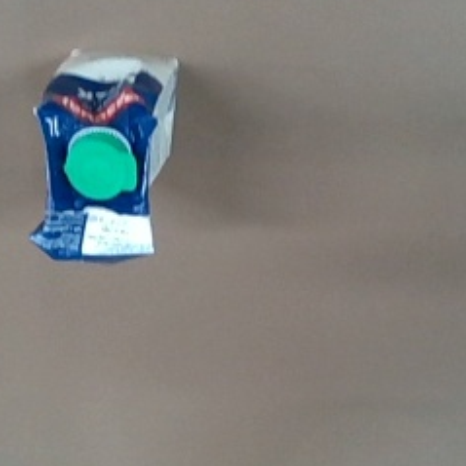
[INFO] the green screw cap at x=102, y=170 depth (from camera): 36.0cm
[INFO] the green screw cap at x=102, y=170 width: 3.4cm
